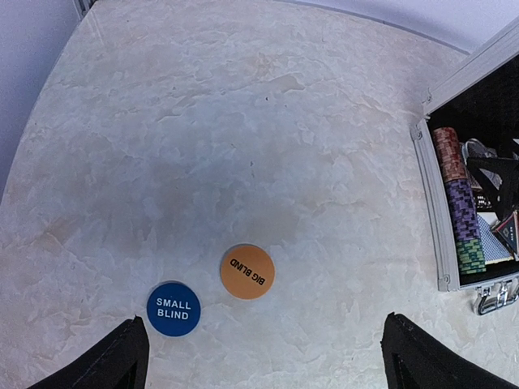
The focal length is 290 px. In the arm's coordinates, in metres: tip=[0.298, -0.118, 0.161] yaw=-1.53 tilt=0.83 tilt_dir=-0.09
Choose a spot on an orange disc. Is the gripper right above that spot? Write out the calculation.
Orange disc: pixel (247, 271)
Spot straight below the gripper: (239, 315)
Offset right in the picture: about 0.008 m
Offset up in the picture: about 0.040 m
Picture right, in the arm's axes = (cos(yaw), sin(yaw)) = (cos(-1.53), sin(-1.53)) = (0.041, -0.999)
Picture up, in the arm's axes = (-sin(yaw), cos(yaw)) = (0.999, 0.041)
Move = offset right * picture right + offset up * picture up = 0.008 * (0.041, -0.999) + 0.040 * (0.999, 0.041) = (0.040, -0.006) m
Goal = tip + move = (0.298, -0.118) + (0.040, -0.006) = (0.338, -0.124) m
Length of the move = sqrt(0.040^2 + (-0.006)^2) = 0.040 m
Lined up (within 0.02 m)? 0.040 >= 0.02, so no
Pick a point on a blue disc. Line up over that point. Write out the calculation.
Blue disc: pixel (173, 304)
Spot straight below the gripper: (239, 315)
Offset right in the picture: about -0.058 m
Offset up in the picture: about 0.008 m
Picture right, in the arm's axes = (cos(yaw), sin(yaw)) = (cos(-1.53), sin(-1.53)) = (0.041, -0.999)
Picture up, in the arm's axes = (-sin(yaw), cos(yaw)) = (0.999, 0.041)
Move = offset right * picture right + offset up * picture up = -0.058 * (0.041, -0.999) + 0.008 * (0.999, 0.041) = (0.006, 0.058) m
Goal = tip + move = (0.298, -0.118) + (0.006, 0.058) = (0.304, -0.060) m
Length of the move = sqrt(0.006^2 + 0.058^2) = 0.058 m
Lined up already (within 0.02 m)? 0.058 >= 0.02, so no
